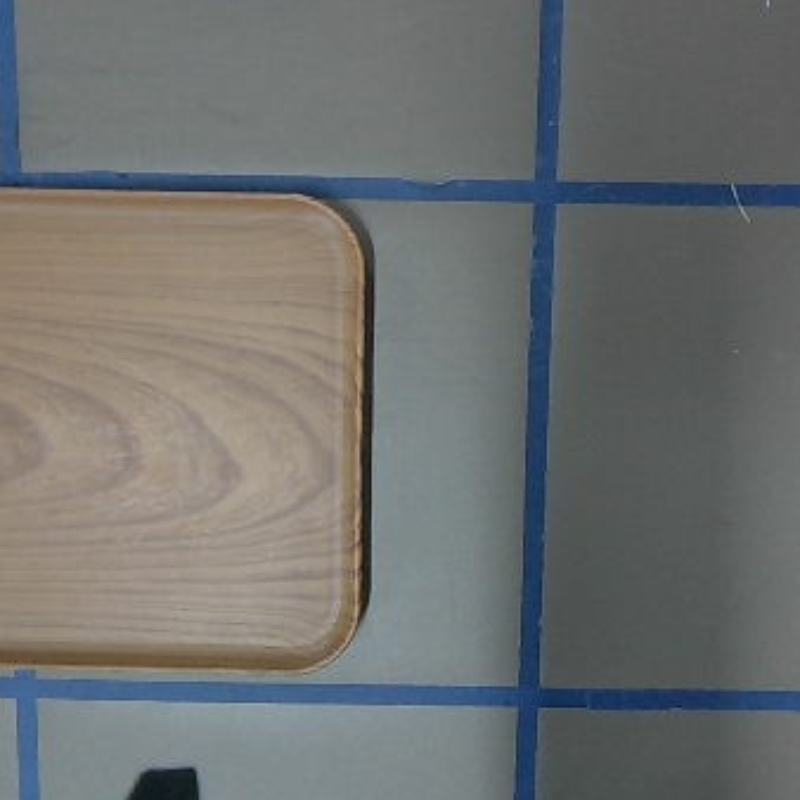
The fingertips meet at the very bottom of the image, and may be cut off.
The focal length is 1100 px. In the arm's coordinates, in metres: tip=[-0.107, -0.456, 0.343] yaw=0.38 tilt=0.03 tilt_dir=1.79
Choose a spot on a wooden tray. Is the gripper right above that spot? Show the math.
Wooden tray: pixel (13, 424)
Where the gripper would land: (471, 456)
Offset right in the picture ≈ -0.215 m
Offset up in the picture ≈ 0.020 m
Picture right, in the arm's axes = (cos(yaw), sin(yaw)) = (cos(0.38), sin(0.38)) = (0.929, 0.371)
Picture up, in the arm's axes = (-sin(yaw), cos(yaw)) = (-0.371, 0.929)
Move = offset right × picture right + offset up × picture up = -0.215 × (0.929, 0.371) + 0.020 × (-0.371, 0.929) = (-0.207, -0.061) m
Target = tip + move = (-0.107, -0.456) + (-0.207, -0.061) = (-0.314, -0.517) m
Length of the move = √((-0.207)² + (-0.061)²) = 0.216 m
Lined up (within 0.02 m)? 0.216 ≥ 0.02, so no
